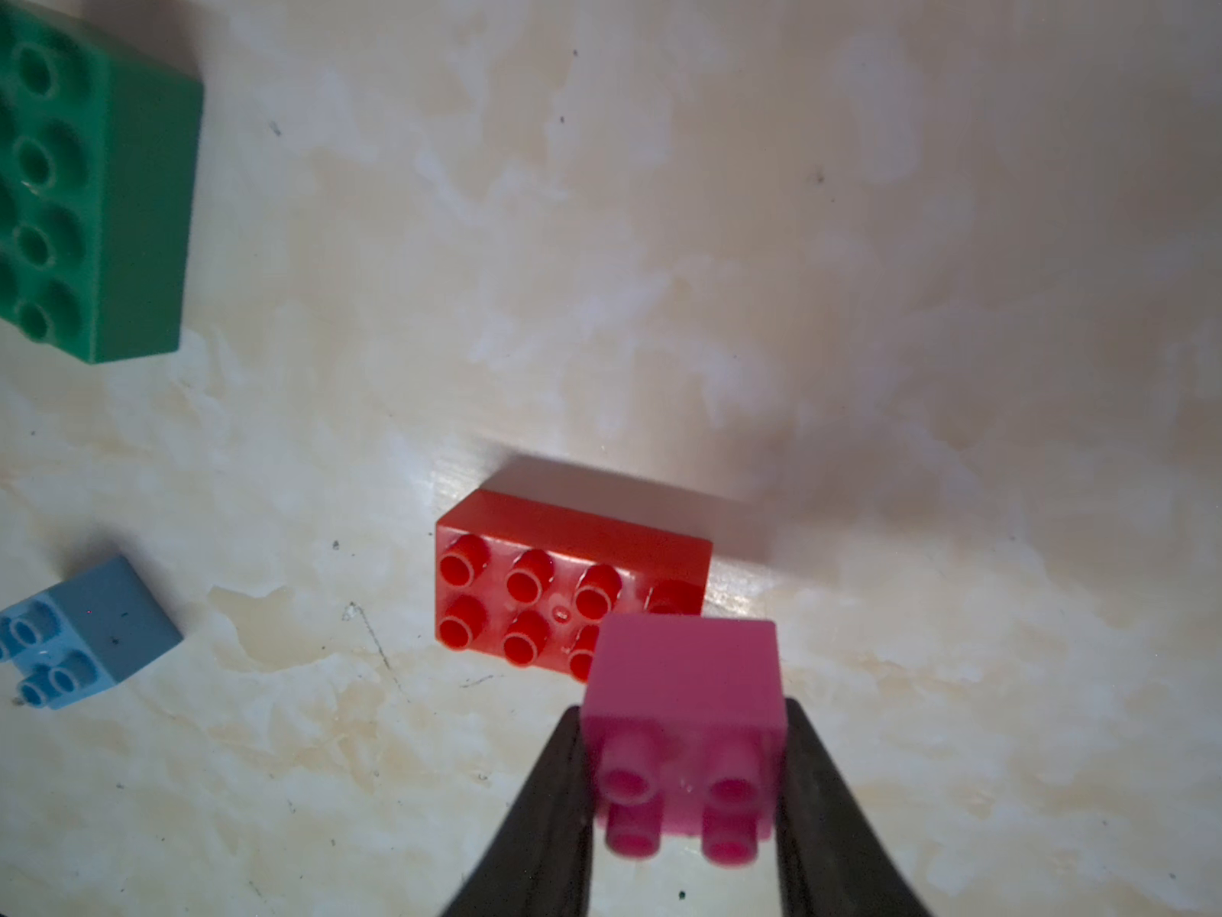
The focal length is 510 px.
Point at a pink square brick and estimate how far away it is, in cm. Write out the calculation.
Pixel: (684, 692)
Edge pixels: (582, 735), (784, 744)
Apparent size = √((784 - 582)² + (744 - 735)²) = 202 px
Actual size ≈ 3.1 cm
Depth = focal length · actual size / apparent size = 510 · 3.1 / 202 = 7.8 cm
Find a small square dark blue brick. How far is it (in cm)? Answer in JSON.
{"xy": [88, 628], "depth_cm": 14.9}
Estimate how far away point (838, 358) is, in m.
0.115
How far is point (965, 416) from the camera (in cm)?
11.5
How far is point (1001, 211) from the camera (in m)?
0.103
